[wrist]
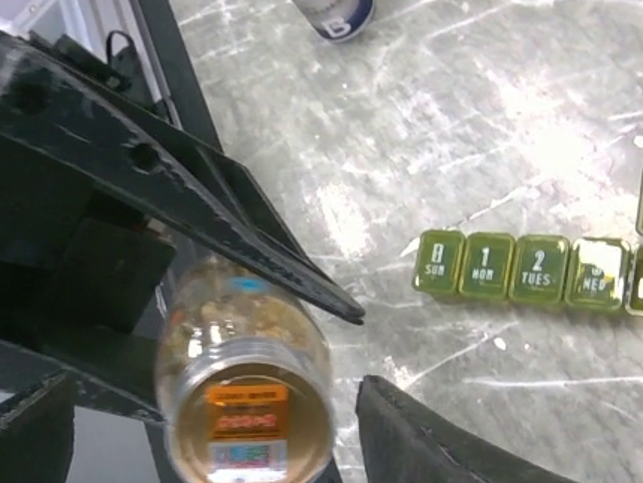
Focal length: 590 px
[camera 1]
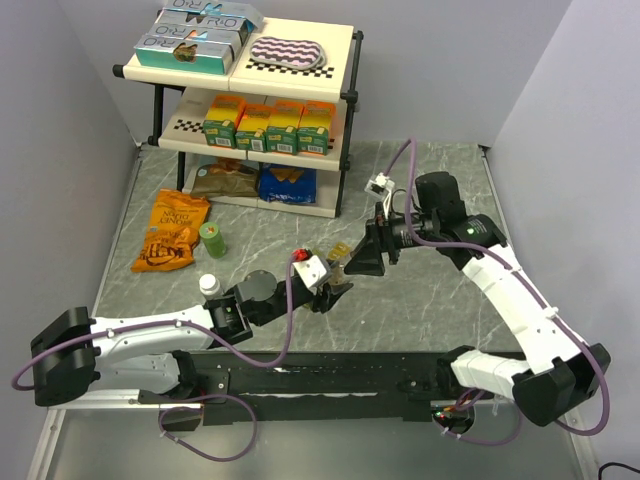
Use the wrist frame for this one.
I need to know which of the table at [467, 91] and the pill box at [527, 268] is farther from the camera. The table
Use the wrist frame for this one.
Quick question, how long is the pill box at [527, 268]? 4.0 cm
